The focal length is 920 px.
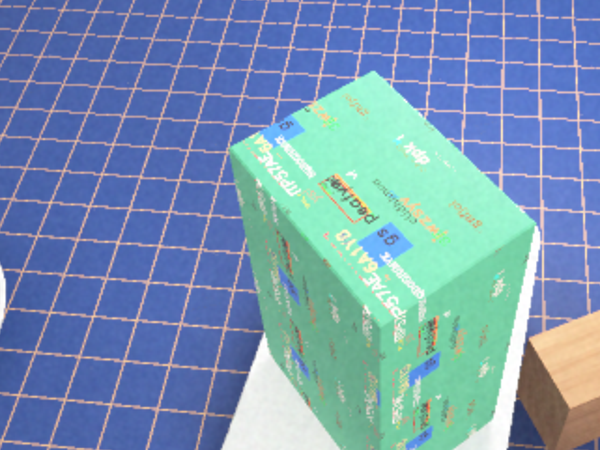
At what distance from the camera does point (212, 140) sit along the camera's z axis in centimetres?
64.4

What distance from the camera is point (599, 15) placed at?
0.692 meters

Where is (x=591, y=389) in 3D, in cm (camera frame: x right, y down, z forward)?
(14.4, 8.1, 45.1)

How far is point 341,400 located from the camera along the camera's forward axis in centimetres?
38.3

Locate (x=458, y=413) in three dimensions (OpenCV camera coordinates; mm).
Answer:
(69, 80, 398)

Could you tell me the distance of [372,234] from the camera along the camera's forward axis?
0.310 metres

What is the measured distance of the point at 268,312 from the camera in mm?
419

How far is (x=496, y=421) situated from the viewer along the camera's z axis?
1.430 feet

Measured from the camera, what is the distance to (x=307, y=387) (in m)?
0.427

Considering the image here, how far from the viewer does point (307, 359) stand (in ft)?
1.308

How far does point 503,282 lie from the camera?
0.327m
